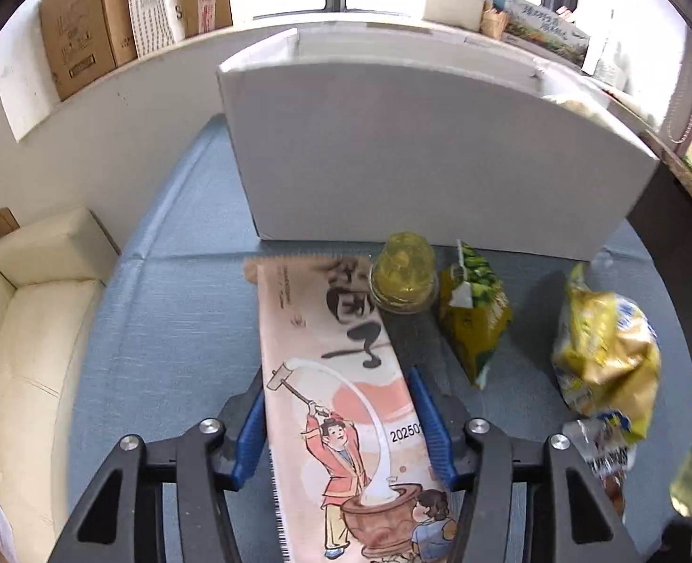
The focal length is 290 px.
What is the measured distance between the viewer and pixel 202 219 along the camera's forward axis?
0.210 m

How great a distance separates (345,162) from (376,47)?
0.207m

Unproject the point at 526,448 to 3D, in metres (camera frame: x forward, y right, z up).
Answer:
(0.065, 0.056, -0.050)

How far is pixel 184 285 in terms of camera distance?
0.569 ft

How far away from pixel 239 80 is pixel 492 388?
20.2 cm

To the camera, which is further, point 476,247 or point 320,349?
point 476,247

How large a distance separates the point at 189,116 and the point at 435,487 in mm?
517

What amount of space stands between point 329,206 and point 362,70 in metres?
0.085

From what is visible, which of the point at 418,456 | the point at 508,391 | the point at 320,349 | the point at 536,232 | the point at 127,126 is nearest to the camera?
the point at 418,456

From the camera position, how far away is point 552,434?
0.118 meters

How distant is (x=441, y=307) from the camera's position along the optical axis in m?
0.146

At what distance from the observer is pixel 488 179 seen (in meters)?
0.145

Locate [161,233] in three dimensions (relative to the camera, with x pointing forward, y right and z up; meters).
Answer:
(0.203, -0.153, 0.041)

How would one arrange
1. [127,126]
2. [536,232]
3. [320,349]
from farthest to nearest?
[127,126], [536,232], [320,349]

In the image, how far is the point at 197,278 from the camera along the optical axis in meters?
0.177

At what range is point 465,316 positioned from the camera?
0.129 m

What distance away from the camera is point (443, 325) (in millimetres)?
153

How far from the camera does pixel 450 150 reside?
13.3cm

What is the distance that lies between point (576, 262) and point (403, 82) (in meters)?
0.208

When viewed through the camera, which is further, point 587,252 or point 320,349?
point 587,252

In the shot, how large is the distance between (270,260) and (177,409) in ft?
0.318

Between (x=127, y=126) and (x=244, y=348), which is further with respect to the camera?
(x=127, y=126)

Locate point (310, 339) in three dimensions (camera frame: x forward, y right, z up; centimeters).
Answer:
(11.3, -1.4, -2.3)
